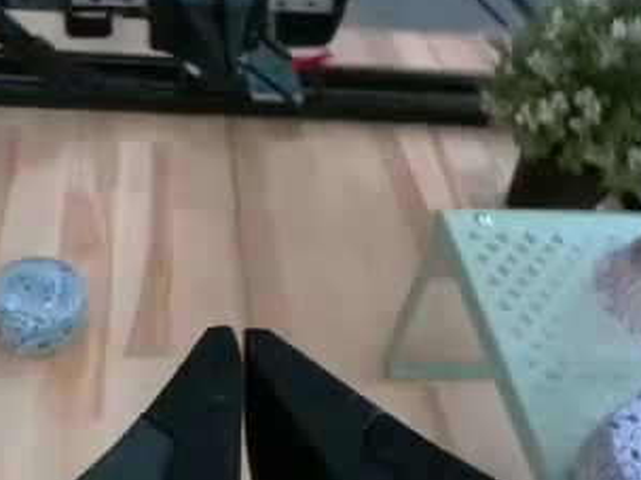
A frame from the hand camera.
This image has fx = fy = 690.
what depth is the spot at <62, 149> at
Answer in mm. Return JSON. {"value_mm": 572}
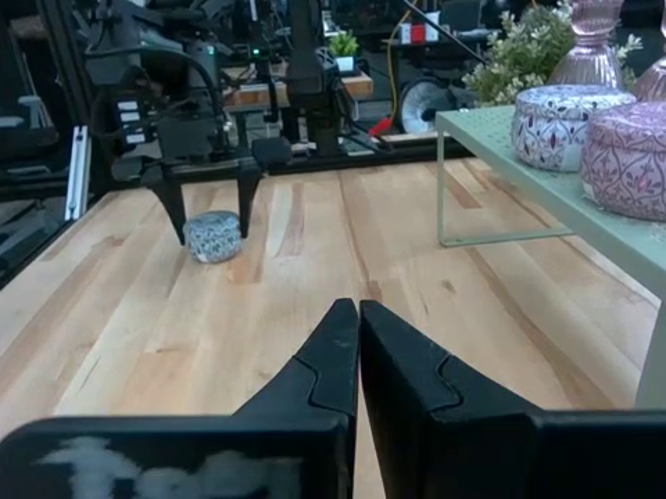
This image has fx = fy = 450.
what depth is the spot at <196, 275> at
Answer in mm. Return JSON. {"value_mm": 459}
